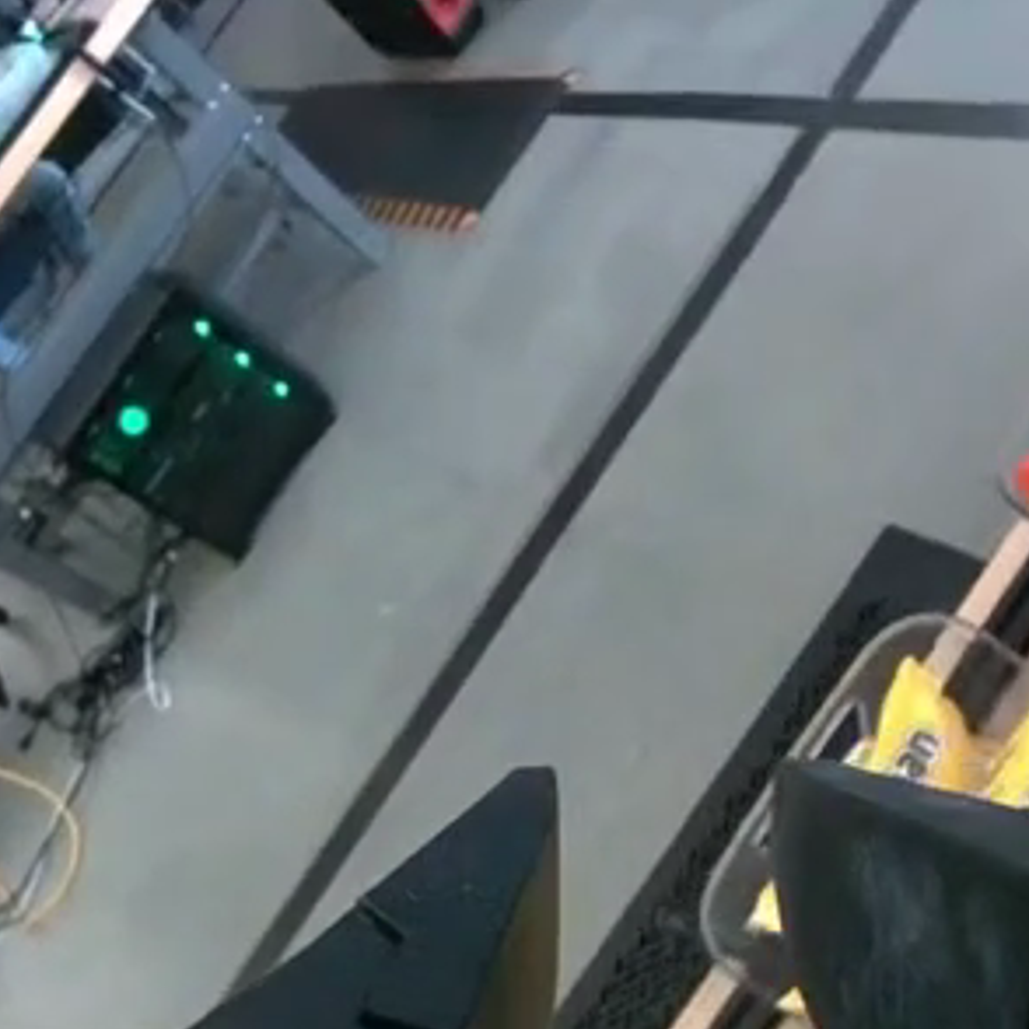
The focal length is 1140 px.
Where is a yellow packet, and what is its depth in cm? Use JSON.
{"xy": [911, 736], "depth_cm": 45.4}
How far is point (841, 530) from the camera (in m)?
1.67
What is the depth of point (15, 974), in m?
2.42
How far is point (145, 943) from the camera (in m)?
2.21
